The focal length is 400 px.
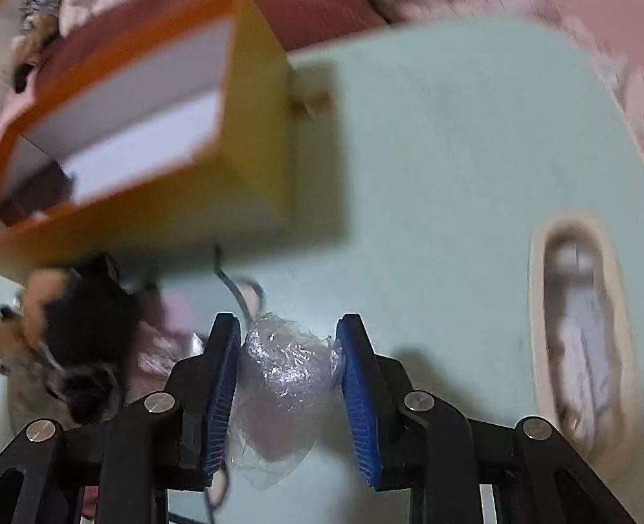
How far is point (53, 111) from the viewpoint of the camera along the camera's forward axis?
0.238 meters

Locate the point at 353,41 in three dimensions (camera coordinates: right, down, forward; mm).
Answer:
(23, -139, 226)

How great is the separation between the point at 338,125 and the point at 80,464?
18.9 cm

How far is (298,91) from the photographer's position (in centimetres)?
22.4

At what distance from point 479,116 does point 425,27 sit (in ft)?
0.272

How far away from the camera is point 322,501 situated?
0.135 metres

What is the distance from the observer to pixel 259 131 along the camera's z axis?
0.167m

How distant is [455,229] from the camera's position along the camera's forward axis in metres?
0.159

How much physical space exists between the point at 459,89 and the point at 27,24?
4.913 ft

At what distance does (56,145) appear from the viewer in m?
0.270

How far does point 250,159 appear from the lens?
0.504 ft

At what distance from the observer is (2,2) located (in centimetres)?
86.7

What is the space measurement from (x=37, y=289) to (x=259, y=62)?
0.181m

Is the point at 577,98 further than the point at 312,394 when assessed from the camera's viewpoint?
Yes

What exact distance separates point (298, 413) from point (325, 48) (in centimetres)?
21.7

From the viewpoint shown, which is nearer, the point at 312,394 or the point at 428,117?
the point at 312,394

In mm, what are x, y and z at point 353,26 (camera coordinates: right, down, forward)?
(24, -153, 230)

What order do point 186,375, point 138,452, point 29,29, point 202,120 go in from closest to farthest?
point 138,452
point 186,375
point 202,120
point 29,29

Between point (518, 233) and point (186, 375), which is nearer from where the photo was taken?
point (186, 375)

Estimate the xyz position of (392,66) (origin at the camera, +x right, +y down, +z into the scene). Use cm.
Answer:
(4.2, -11.0, 20.6)

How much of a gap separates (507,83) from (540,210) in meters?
0.075

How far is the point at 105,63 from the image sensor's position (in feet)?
0.688

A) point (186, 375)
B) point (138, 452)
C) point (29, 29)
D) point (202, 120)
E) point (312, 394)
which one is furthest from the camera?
point (29, 29)
